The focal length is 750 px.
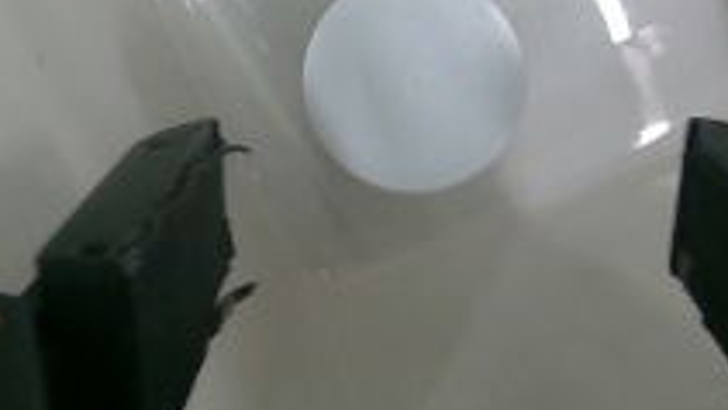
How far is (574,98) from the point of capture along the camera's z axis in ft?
0.607

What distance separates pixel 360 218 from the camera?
19.7cm

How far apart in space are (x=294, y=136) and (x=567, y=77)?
7.0 centimetres

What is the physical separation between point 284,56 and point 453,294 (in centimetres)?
7.1

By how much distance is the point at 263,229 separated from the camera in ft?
0.635

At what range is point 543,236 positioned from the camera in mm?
187

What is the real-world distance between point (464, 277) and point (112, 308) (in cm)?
12.7

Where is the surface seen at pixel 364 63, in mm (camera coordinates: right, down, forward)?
(0, -35, 183)

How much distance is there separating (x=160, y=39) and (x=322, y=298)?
0.077m

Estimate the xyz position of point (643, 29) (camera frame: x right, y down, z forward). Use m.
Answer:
(0.069, -0.043, 0.179)

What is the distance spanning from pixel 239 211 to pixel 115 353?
0.118 m

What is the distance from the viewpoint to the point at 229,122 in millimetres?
189

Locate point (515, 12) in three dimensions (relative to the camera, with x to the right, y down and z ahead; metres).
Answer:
(0.037, -0.047, 0.179)

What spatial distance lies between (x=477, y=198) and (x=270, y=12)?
7.1 cm

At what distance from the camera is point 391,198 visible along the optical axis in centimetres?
19.5

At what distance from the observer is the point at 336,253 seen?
0.657 feet

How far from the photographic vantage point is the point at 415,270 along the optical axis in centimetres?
19.6

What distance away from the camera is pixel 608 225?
7.10 inches
